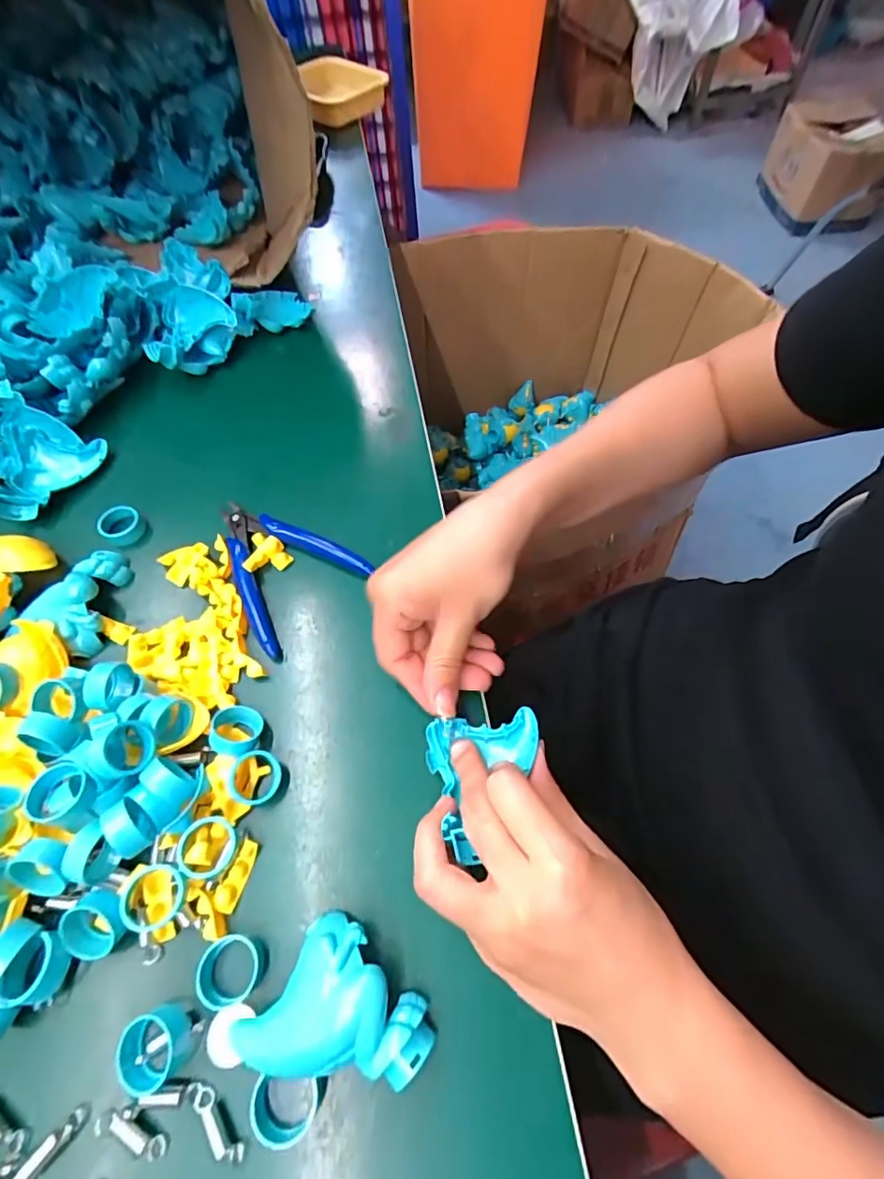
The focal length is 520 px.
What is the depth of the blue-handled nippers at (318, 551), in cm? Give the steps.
Opposite edges: (233, 506), (280, 662)
True size: about 10.6 cm
Size in the image = sqrt((280 - 233)^2 + (662 - 506)^2) = 163 px
Distance = focal length * true size / size in the image = 520 * 10.6 / 163 = 33.8 cm
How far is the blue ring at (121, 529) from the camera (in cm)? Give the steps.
Opposite edges: (96, 527), (146, 527)
True size: about 3.4 cm
Size in the image = 146 - 96 = 50 px
Distance = focal length * true size / size in the image = 520 * 3.4 / 50 = 35.4 cm
